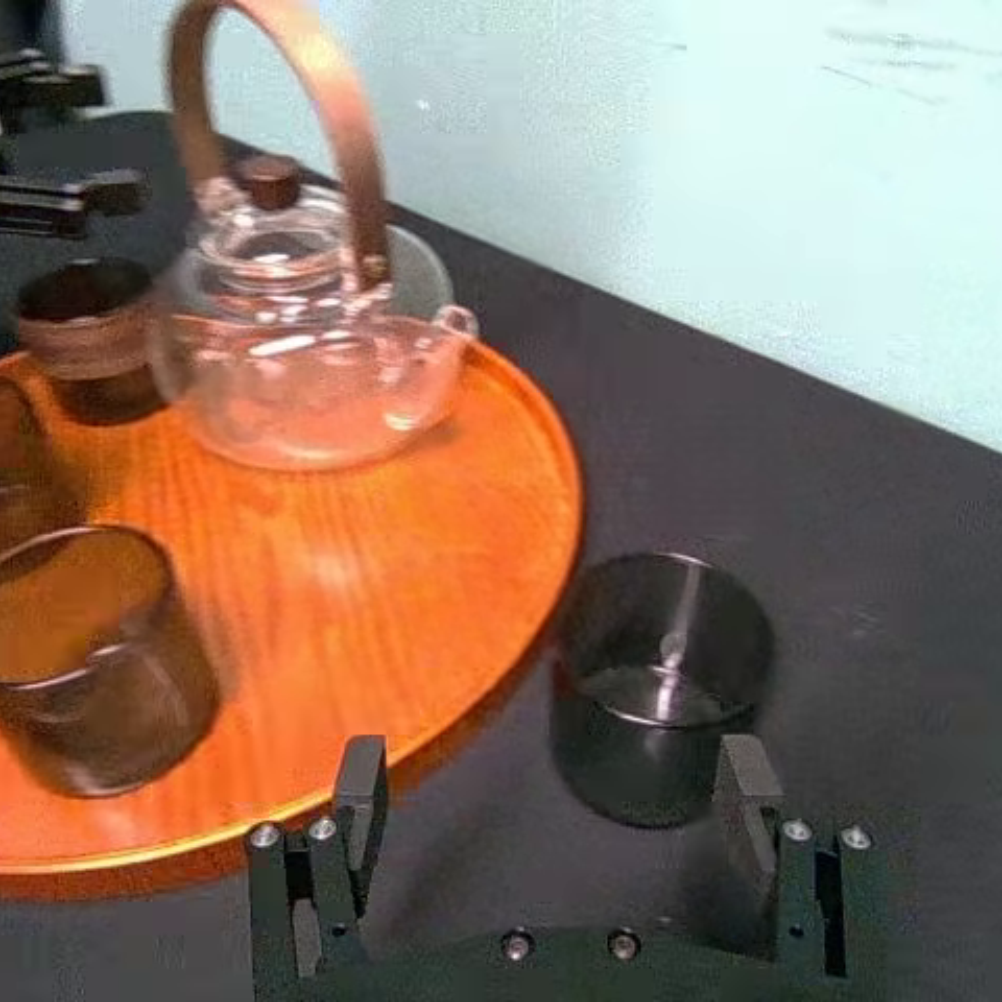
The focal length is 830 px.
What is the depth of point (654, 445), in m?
0.39
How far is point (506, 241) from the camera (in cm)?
56.4
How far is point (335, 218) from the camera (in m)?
0.35
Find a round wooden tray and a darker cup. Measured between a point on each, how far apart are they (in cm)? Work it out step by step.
Round wooden tray: at (364, 600), depth ≈ 32.1 cm
Darker cup: at (660, 666), depth ≈ 29.6 cm
Offset across the image ≈ 11.4 cm
Depth offset = 32.1 - 29.6 = 2.5 cm
Straight-line distance = √(offset across the image² + depth offset²) = √(11.4² + 2.5²) = 11.7 cm
